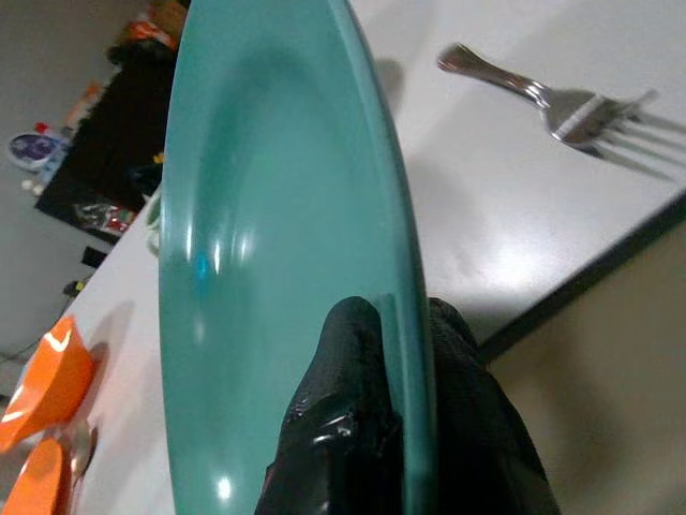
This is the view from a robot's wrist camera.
Seen from the camera, the silver fork at (556, 107) lies at a depth of 199 mm.
As the crow flies, pixel (329, 288) to the silver fork at (556, 107) is 147 mm.
The estimated depth of pixel (498, 399) from the camera is 67 mm.
Pixel (329, 288) has a depth from the camera of 128 mm.
